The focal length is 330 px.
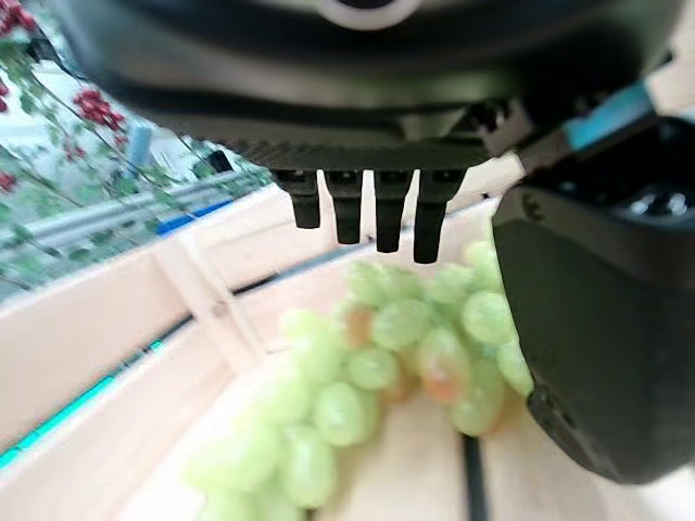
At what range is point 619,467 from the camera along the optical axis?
0.064 metres

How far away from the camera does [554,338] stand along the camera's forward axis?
0.218 ft

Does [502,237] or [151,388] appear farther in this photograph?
[151,388]

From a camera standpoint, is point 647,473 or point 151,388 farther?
point 151,388

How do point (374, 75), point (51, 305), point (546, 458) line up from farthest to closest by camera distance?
1. point (51, 305)
2. point (546, 458)
3. point (374, 75)

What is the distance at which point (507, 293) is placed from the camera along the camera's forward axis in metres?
0.075

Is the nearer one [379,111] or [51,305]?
[379,111]

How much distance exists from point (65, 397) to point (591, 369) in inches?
9.51

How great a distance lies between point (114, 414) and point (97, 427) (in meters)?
0.011

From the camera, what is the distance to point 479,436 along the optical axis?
0.120 m

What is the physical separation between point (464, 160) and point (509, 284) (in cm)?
2.9

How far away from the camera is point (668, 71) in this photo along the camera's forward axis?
16.7 centimetres

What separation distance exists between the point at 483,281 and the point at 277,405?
0.323ft

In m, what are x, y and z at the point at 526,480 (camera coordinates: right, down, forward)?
(0.048, 0.064, 0.100)

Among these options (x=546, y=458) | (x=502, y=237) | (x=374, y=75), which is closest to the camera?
(x=374, y=75)

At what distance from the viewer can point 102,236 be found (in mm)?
579

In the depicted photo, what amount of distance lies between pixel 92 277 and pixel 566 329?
0.273m

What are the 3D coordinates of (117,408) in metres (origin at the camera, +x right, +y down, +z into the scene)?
(-0.146, 0.081, 0.191)

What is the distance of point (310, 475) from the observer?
0.363ft

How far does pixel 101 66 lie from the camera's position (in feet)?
0.153

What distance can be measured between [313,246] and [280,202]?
39 mm

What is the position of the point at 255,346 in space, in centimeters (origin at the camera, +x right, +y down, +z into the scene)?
(-9.3, 6.4, 27.5)

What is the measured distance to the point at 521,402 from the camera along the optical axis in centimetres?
12.6
